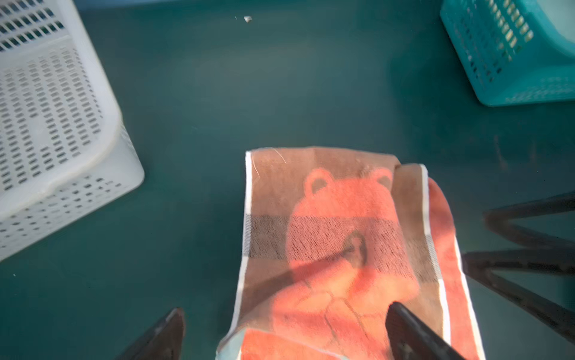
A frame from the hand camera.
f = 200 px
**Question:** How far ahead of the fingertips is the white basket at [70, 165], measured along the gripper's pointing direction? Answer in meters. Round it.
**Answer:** About 0.08 m.

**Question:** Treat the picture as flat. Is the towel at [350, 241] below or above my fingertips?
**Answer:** Above.

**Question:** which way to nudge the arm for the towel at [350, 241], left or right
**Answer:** Right.

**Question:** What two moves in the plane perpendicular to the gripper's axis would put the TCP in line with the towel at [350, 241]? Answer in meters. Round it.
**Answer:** 0.07 m to the right, 0.06 m down.

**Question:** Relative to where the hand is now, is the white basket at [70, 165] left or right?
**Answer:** Left.

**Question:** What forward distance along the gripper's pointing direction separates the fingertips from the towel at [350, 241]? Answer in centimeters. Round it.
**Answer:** About 11 cm.

